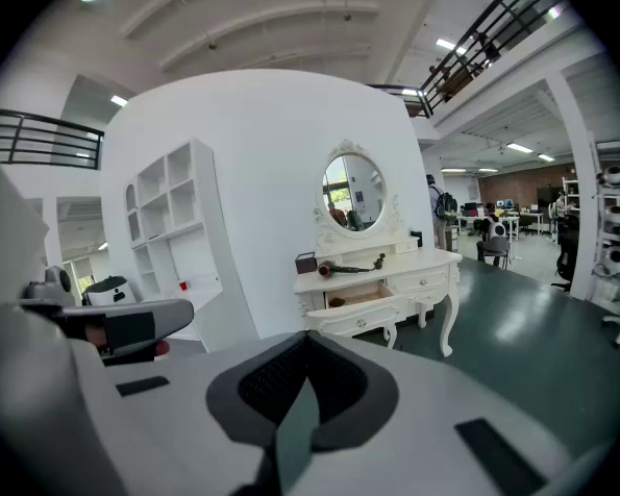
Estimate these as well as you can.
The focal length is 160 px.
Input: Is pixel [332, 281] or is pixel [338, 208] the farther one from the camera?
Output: pixel [338, 208]
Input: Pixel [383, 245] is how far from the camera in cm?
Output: 100.7 centimetres
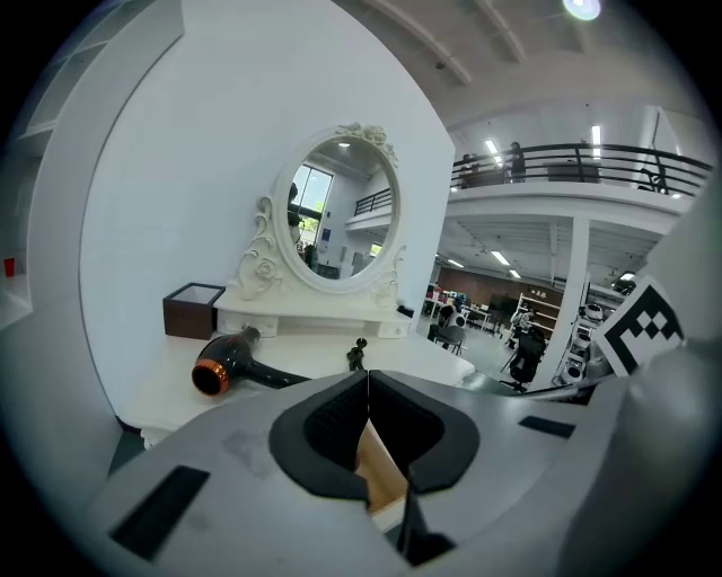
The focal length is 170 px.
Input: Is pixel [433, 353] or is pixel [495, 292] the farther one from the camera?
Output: pixel [495, 292]
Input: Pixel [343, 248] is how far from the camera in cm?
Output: 67.8 centimetres
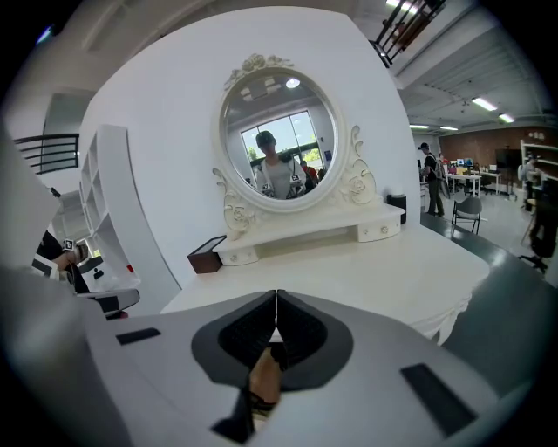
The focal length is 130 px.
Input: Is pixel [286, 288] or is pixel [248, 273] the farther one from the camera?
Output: pixel [248, 273]
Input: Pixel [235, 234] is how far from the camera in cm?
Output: 55.9 centimetres
